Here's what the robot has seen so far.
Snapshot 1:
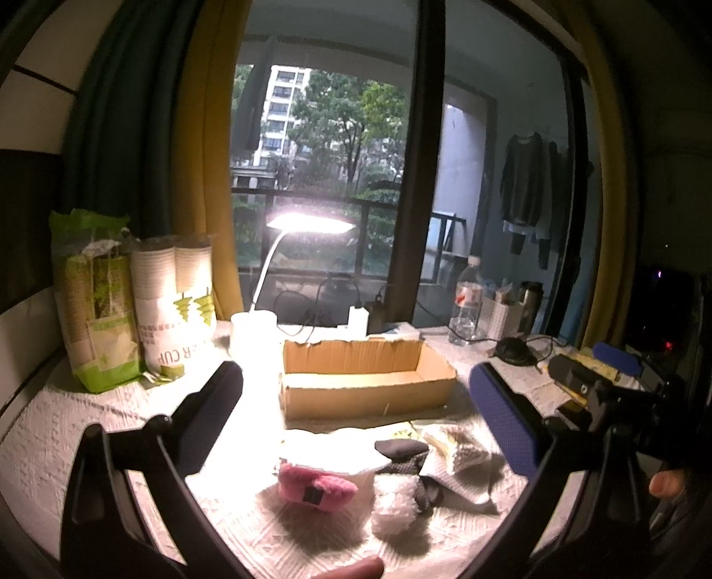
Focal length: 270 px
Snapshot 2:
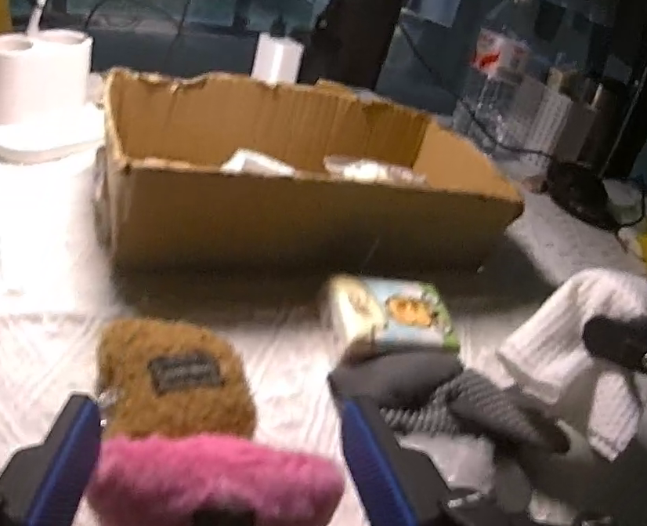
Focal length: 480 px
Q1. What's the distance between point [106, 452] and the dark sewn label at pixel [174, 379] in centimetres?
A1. 4.6 centimetres

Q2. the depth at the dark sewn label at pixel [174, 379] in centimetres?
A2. 15.3 centimetres

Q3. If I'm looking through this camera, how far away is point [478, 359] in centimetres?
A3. 26.5 centimetres

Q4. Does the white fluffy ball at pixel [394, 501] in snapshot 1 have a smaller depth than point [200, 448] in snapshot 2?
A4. no

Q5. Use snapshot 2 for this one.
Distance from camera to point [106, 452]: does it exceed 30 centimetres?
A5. no

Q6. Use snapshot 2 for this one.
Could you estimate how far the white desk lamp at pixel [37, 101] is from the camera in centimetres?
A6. 29.3 centimetres

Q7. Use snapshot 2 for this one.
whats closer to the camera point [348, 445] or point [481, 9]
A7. point [348, 445]

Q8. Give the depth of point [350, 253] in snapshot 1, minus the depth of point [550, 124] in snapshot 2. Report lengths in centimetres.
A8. 17.2 centimetres

